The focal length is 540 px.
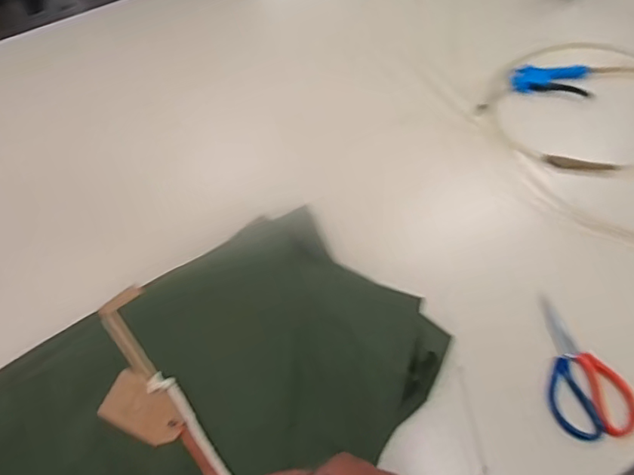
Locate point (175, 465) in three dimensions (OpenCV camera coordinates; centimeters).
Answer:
(-15.8, 25.5, 59.8)

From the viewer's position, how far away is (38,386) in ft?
2.098

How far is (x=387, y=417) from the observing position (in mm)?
638

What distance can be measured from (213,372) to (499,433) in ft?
1.176

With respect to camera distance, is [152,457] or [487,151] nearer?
[152,457]

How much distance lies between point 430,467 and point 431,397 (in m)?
0.080

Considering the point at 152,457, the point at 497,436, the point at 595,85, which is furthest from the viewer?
the point at 595,85

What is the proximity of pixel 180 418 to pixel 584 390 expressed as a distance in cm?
50.0

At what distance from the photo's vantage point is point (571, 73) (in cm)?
103.1

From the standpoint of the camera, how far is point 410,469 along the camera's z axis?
0.632 m

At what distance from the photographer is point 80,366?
66.7cm

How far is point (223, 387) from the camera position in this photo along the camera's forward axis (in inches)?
25.28

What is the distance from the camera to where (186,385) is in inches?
25.24

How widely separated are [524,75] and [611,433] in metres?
0.620

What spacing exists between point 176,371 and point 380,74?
0.657 meters

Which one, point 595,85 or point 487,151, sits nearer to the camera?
point 487,151

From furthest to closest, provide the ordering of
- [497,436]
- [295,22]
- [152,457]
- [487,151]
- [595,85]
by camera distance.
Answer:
[295,22], [595,85], [487,151], [497,436], [152,457]

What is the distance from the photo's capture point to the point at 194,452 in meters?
0.608

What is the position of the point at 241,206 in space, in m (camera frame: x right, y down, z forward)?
(-0.121, -0.049, 0.859)

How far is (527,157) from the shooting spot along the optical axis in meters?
0.893

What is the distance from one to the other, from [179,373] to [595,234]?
617 mm

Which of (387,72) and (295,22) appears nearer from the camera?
(387,72)

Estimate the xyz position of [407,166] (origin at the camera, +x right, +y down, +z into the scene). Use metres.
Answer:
(0.147, -0.117, 0.895)
